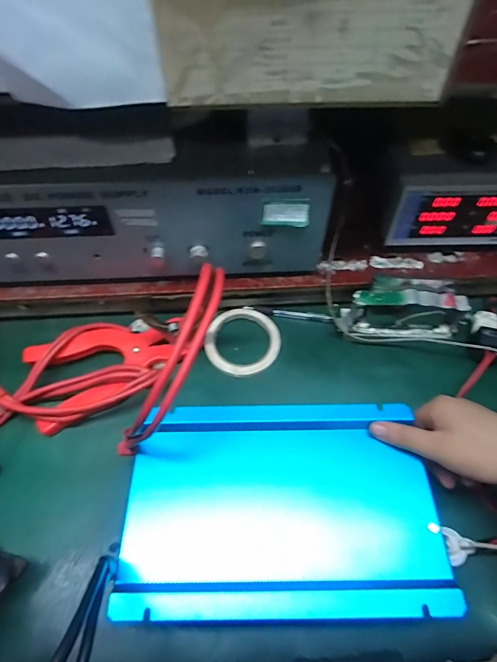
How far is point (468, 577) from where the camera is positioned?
0.336m

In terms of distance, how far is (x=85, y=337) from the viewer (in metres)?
0.476

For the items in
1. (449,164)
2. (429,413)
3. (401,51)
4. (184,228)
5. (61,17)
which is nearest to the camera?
(61,17)

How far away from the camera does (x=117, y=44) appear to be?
0.269m

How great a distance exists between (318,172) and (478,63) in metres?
0.151

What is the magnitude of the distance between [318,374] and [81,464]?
292 mm

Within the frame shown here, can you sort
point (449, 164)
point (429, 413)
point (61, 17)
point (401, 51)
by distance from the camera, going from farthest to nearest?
point (449, 164) → point (429, 413) → point (401, 51) → point (61, 17)

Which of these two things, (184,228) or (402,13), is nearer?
(402,13)

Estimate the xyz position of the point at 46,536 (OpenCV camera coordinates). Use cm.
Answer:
(-20.6, 21.0, 38.9)

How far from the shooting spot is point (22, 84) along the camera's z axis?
0.883ft

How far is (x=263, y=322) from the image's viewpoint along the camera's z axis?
510 millimetres

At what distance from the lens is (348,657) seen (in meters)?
0.319

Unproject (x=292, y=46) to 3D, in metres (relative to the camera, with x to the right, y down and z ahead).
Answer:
(0.031, -0.204, 0.274)

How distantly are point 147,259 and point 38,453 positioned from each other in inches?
9.88

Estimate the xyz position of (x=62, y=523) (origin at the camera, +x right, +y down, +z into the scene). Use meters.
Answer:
(-0.193, 0.199, 0.396)

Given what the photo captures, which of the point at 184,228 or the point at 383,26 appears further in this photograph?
the point at 184,228

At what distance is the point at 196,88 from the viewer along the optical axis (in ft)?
0.953

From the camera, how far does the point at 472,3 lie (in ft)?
0.839

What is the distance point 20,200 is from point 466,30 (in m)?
0.412

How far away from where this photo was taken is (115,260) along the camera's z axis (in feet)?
1.502

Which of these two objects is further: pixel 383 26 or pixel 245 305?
pixel 245 305

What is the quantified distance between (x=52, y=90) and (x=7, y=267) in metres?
0.264

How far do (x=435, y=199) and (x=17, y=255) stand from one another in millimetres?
504
